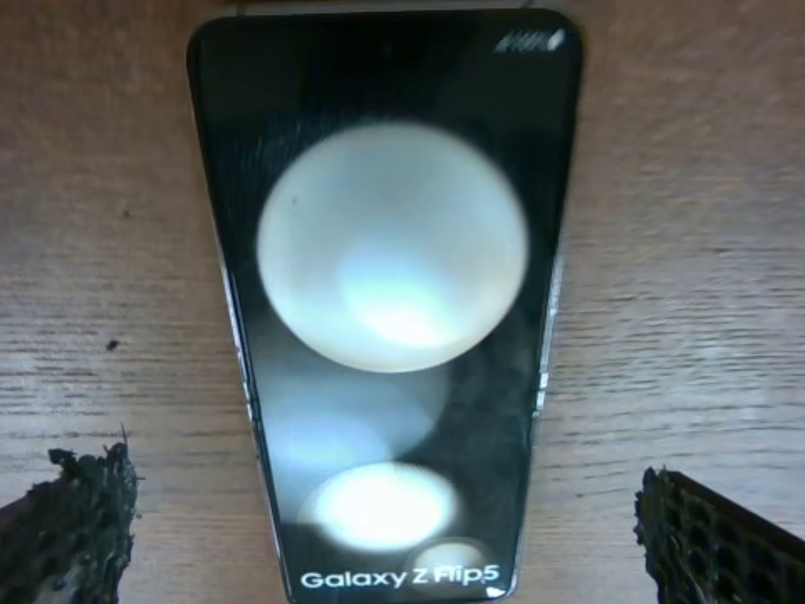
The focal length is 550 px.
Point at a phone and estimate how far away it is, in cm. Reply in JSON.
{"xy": [373, 94], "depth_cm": 10.4}
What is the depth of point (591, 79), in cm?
11.0
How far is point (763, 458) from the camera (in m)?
0.156
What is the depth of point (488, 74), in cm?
10.3
